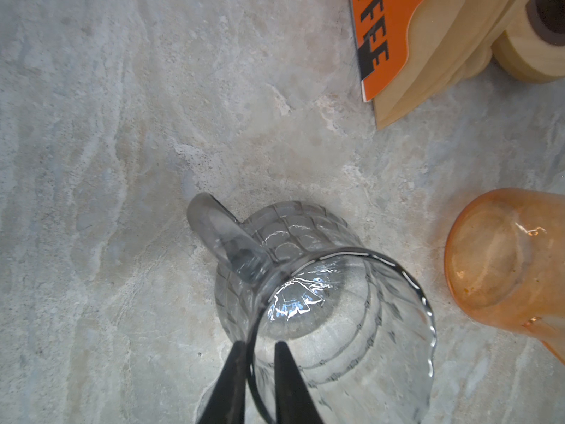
> Quick check: how far is point (x=518, y=377) from point (x=316, y=66)?
A. 314mm
B. 543mm
C. 939mm
A
> What's nearer the camera in this picture, point (x=439, y=100) or point (x=58, y=37)?
A. point (x=439, y=100)
B. point (x=58, y=37)
B
> Point (x=12, y=241) vs point (x=518, y=377), which is nearer the lens?
A. point (x=12, y=241)
B. point (x=518, y=377)
A
